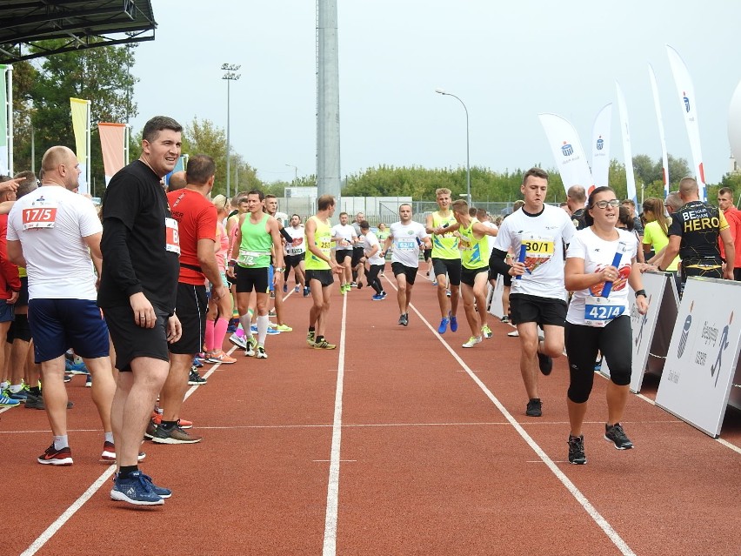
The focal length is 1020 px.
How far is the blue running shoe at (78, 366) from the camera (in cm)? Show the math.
Opposite edges: (65, 370), (87, 370)
Real size parallel to the image plane ~ 26.9 cm
Size in the image = 87 - 65 = 22 px
Depth = focal length * real size / size in the image = 1020 * 26.9 / 22 = 1247.2 cm
